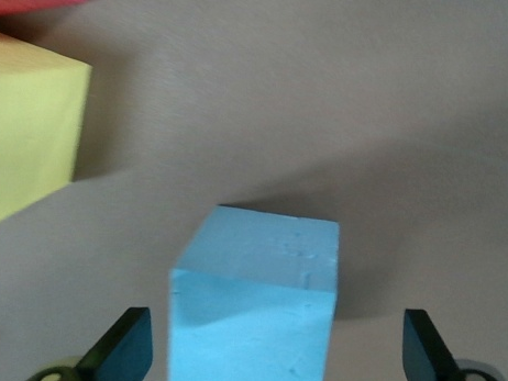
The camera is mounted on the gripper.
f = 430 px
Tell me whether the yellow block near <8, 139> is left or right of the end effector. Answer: Left.
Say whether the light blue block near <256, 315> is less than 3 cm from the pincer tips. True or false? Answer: True.
